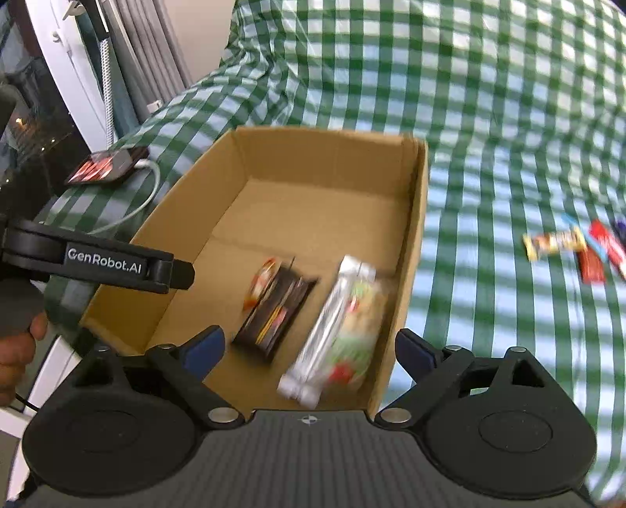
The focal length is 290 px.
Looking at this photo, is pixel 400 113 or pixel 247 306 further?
pixel 400 113

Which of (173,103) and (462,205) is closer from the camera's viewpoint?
(462,205)

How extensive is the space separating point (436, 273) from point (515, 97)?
0.424 meters

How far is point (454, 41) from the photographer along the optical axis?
39.7 cm

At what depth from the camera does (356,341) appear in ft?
0.833

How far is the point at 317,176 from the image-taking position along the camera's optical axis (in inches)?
16.89

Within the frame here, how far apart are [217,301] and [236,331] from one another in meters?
0.051

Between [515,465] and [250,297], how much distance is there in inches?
12.59

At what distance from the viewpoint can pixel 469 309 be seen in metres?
0.312

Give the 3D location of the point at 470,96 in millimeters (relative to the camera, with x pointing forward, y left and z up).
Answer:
(451, -321, 330)

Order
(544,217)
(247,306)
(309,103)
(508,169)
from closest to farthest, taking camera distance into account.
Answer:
(247,306) < (544,217) < (508,169) < (309,103)

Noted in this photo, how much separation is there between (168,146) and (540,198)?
629mm

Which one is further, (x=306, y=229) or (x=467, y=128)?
(x=467, y=128)

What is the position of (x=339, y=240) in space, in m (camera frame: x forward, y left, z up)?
(0.375, -0.037, 0.027)

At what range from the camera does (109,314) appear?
25.9cm

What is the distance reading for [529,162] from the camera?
17.03 inches

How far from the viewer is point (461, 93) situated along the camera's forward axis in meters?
0.459

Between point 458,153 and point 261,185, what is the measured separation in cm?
37.2

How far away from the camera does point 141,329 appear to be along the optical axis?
30.5 centimetres

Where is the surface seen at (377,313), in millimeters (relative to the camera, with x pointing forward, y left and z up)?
(272, -64, -50)

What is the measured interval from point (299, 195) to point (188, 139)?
0.202 meters

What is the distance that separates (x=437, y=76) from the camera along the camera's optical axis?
1.512 feet

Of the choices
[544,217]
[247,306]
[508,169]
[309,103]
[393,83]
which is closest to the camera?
[247,306]
